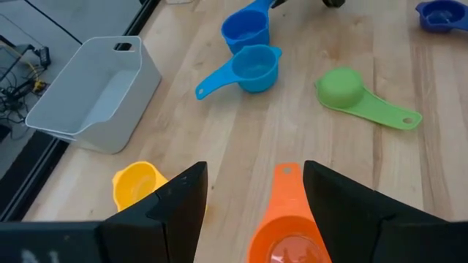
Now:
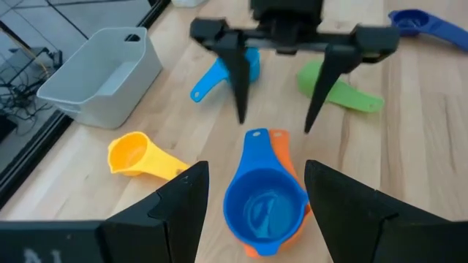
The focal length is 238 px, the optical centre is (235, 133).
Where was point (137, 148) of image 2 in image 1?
[143, 178]
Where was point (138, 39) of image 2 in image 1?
[131, 47]
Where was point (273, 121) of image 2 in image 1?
[294, 141]
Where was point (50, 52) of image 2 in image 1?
[36, 49]
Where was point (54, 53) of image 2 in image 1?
[40, 50]
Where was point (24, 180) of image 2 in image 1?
[22, 216]
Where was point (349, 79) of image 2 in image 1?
[375, 89]
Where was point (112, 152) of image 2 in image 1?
[118, 186]
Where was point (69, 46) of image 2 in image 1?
[55, 43]
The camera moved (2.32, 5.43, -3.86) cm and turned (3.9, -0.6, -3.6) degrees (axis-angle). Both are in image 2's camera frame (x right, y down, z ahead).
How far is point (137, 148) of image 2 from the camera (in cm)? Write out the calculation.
In image 1: (143, 178)
Lens distortion: small
Without the rotation = (143, 178) rotated by (-3.9, 0.6, 3.6) degrees = (141, 189)
Parallax in y = 189 - 148 = 41 px
Pixels from centre = 189 - 133 = 56 px
Depth = (focal length · move down - pixels from centre · move ahead) / parallax = (238 · 5.43 - 56 · (-3.86)) / 41 = (1292.34 - (-216.16)) / 41 = 1508.5 / 41 = 36.8 cm
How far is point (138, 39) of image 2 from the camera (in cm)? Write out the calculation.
In image 1: (131, 47)
Lens distortion: small
Without the rotation = (131, 47) rotated by (-3.9, 0.6, 3.6) degrees = (141, 59)
Parallax in y = 59 - 39 = 20 px
Pixels from centre = 59 - 133 = -74 px
Depth = (focal length · move down - pixels from centre · move ahead) / parallax = (238 · 5.43 - (-74) · (-3.86)) / 20 = (1292.34 - 285.64) / 20 = 1006.7 / 20 = 50.3 cm
